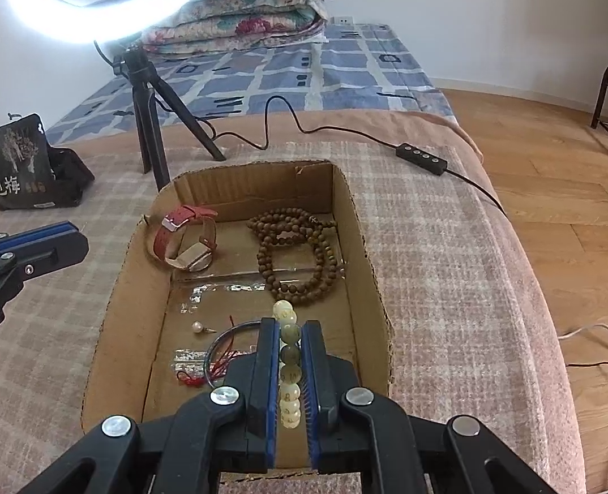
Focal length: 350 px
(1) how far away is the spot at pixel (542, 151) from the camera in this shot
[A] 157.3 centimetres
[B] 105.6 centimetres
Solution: [B]
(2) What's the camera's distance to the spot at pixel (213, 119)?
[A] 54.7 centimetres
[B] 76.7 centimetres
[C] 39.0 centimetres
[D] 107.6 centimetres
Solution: [A]
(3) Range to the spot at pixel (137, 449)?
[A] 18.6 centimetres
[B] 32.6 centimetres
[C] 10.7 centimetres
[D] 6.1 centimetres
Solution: [D]
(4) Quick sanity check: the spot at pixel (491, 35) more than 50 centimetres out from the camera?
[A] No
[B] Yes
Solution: [B]
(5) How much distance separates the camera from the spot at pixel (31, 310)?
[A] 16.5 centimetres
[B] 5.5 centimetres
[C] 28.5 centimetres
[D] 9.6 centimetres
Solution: [C]
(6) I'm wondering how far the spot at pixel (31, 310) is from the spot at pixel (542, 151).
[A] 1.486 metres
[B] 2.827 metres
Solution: [A]
